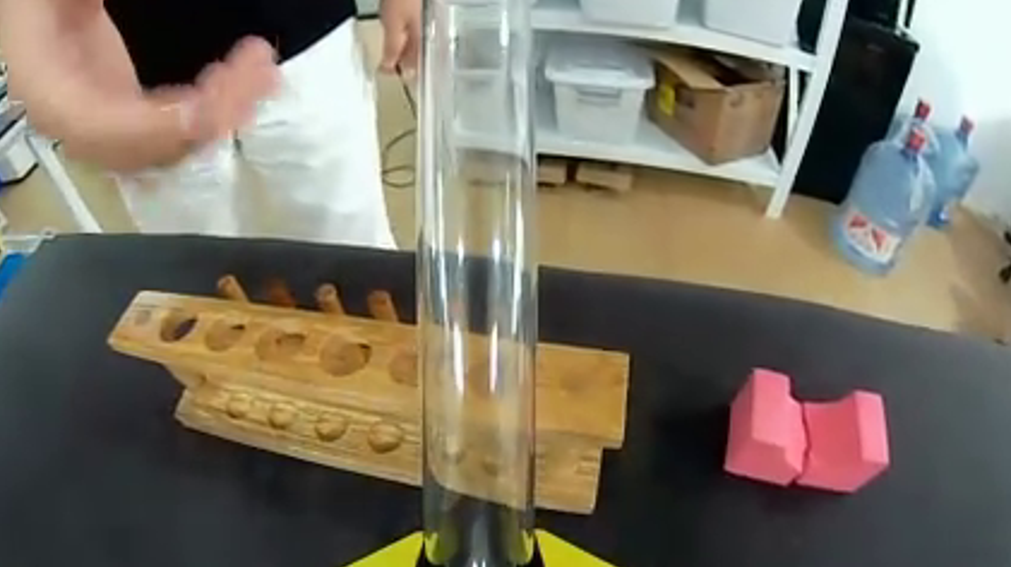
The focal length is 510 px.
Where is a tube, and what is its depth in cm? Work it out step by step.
Location: (474, 63)
Edges: (421, 389), (534, 389)
Size in the image = 534 - 421 = 113 px
True size ≈ 2.1 cm
Distance from the camera = focal length · true size / size in the image = 510 · 2.1 / 113 = 9.5 cm
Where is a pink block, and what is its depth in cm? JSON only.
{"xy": [769, 440], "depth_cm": 21.0}
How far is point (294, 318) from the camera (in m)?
0.20
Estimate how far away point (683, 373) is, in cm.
27.4
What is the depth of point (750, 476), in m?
0.23
